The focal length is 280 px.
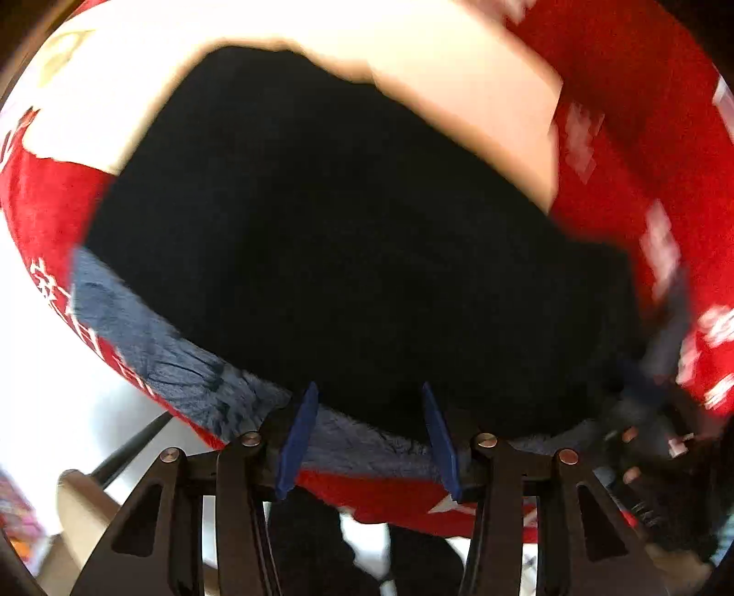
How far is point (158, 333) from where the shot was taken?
0.119 m

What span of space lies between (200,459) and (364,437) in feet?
0.268

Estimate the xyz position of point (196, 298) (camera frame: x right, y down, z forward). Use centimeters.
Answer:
(-8.4, -0.6, 12.1)

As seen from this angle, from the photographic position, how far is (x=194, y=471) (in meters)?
0.064

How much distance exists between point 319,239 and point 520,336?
0.111m

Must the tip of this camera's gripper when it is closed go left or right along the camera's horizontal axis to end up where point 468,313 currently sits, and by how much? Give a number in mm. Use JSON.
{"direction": "right", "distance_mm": 48}

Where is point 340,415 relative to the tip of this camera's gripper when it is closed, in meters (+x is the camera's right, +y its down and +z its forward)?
(-0.013, 0.015, -0.001)

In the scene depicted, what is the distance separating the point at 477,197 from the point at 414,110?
60 mm

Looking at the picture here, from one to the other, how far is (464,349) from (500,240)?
59mm

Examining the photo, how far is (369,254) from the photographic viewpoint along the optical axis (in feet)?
0.416

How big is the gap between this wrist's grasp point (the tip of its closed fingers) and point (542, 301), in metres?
0.103

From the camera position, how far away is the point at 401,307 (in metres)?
0.129

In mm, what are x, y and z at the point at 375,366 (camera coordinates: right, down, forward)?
(3, 26, 129)

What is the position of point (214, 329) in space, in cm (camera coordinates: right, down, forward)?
(-7.5, 0.9, 12.3)

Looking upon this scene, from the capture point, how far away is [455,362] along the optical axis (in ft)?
0.428

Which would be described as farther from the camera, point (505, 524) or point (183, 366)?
point (183, 366)

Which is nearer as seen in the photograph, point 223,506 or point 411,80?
point 223,506

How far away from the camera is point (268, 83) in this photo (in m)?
0.115

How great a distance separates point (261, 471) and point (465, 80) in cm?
22.6

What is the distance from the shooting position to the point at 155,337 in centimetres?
11.8

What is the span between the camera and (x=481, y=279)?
130 mm

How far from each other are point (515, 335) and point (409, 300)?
5.9cm

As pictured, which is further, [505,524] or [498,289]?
[498,289]

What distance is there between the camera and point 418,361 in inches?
5.11
